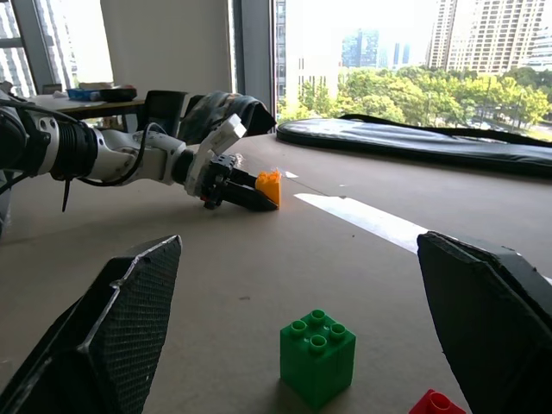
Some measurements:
**Along the optical axis, what's the offset from the green cube located at (318, 354) to the point at (221, 147)? A rough figure will do.**
23 cm

**Tell me how far into the scene the point at (104, 294) sits, measured from the camera. A rough figure will do.**
7 cm

**Estimate the real-world distance between the green cube located at (318, 354) and the point at (366, 181). A rough figure will do.**
39 cm

**Is the point at (408, 358) at a shallower depth than the point at (540, 227)?**
yes

**Which one is less deep in the scene, the point at (311, 320) or the point at (366, 181)?**
the point at (311, 320)

**I'd like the distance from the camera to the point at (350, 388). A rough figure will do.**
20 cm

